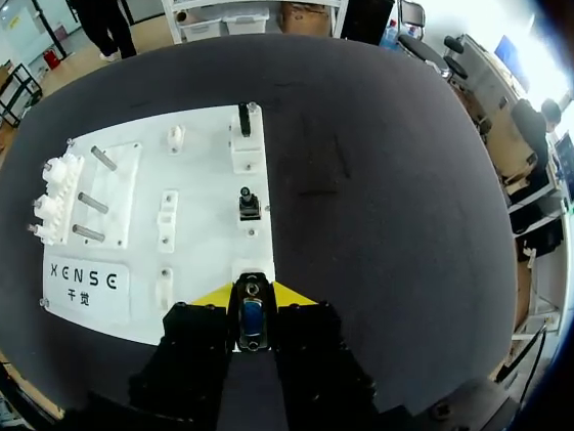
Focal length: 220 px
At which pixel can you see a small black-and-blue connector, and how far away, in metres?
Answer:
(x=252, y=318), 0.096m
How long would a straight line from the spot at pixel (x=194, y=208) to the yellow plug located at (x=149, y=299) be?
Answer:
No yellow plug in view, so I can't say.
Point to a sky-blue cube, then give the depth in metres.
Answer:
I can't find the sky-blue cube in this picture.
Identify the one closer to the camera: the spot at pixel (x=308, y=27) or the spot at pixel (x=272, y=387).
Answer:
The spot at pixel (x=272, y=387), I think.
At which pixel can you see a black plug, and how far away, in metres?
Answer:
(x=250, y=206), 0.164m
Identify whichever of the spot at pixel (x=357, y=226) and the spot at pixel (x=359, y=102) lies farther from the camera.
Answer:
Probably the spot at pixel (x=359, y=102).
